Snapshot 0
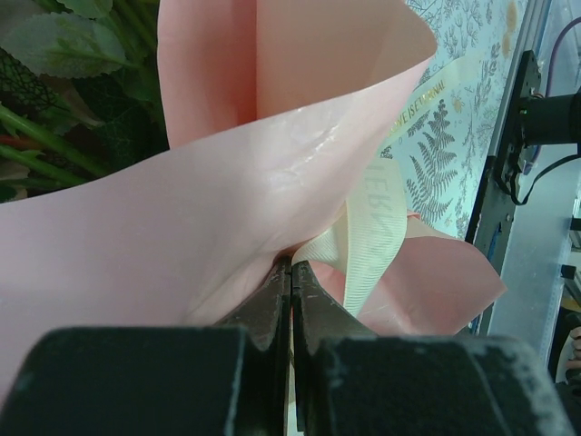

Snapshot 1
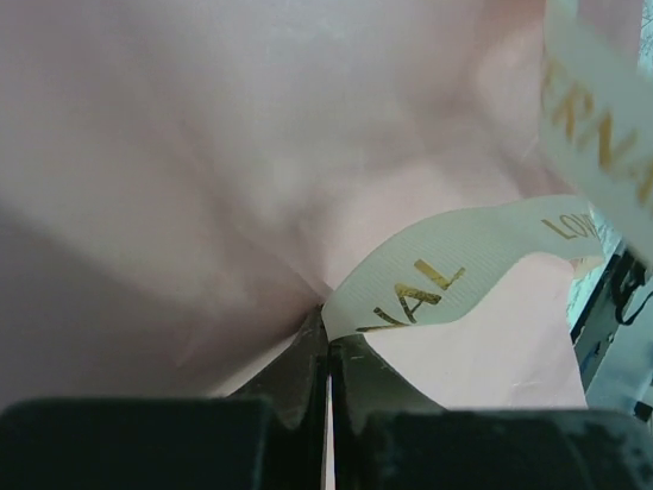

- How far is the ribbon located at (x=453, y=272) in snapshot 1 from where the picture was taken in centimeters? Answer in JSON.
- {"answer_cm": 14.0}
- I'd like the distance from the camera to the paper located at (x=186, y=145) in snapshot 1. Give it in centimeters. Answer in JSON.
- {"answer_cm": 11.7}
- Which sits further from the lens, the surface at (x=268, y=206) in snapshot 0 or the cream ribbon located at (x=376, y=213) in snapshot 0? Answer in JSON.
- {"answer": "cream ribbon located at (x=376, y=213) in snapshot 0"}
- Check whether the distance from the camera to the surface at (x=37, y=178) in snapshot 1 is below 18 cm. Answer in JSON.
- {"answer": true}
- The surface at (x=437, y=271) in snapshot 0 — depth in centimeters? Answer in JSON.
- {"answer_cm": 21.0}
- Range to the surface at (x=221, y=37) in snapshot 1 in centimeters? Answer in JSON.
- {"answer_cm": 11.6}
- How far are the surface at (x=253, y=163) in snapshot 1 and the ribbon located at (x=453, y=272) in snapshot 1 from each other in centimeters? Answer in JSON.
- {"answer_cm": 6.7}
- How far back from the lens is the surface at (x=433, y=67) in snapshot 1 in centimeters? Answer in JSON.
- {"answer_cm": 17.0}
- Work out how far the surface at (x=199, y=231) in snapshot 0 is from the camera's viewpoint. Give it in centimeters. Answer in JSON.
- {"answer_cm": 10.5}
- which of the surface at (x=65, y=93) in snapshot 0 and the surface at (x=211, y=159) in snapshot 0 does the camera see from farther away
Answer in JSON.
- {"answer": "surface at (x=65, y=93) in snapshot 0"}
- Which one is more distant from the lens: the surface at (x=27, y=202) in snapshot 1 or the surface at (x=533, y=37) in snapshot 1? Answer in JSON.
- {"answer": "surface at (x=533, y=37) in snapshot 1"}
